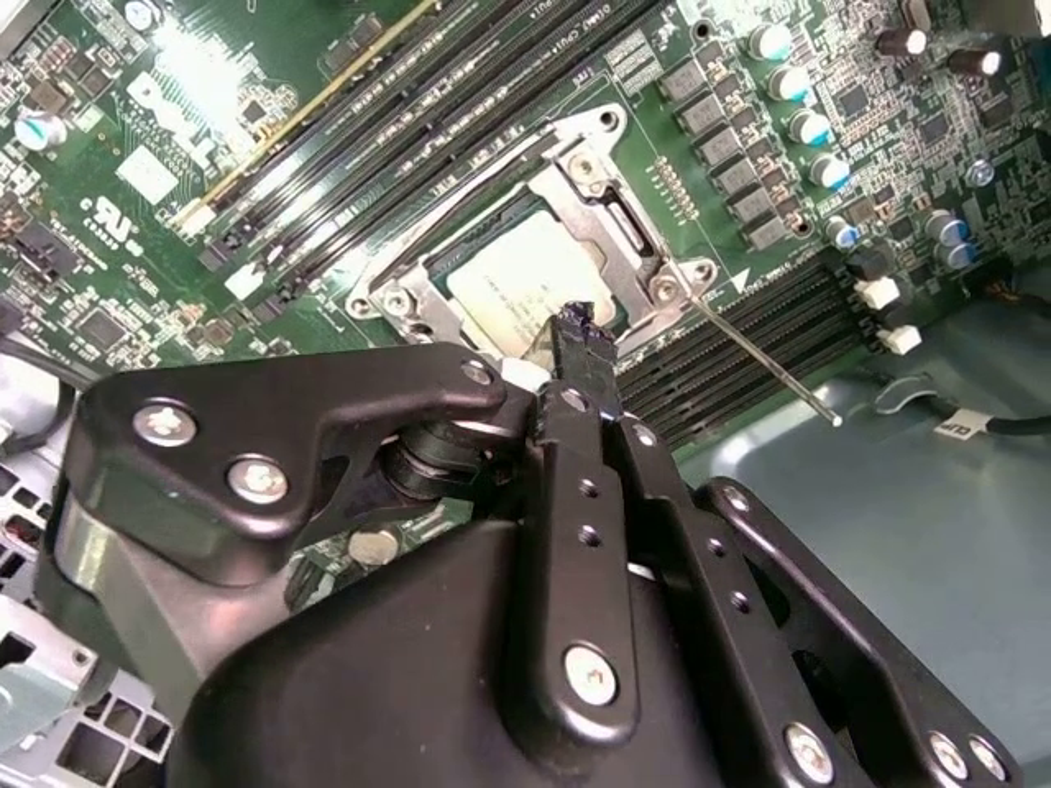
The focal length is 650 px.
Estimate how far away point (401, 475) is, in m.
0.109
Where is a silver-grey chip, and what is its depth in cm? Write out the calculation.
Position in the image: (683, 81)
Opposite edges: (666, 92), (701, 71)
Span in the image = √((701 - 666)² + (92 - 71)²) = 41 px
Real span ≈ 1.0 cm
Depth = focal length × real span / span in the image = 650 × 1.0 / 41 = 15.9 cm
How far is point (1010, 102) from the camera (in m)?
0.180
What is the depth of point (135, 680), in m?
0.244
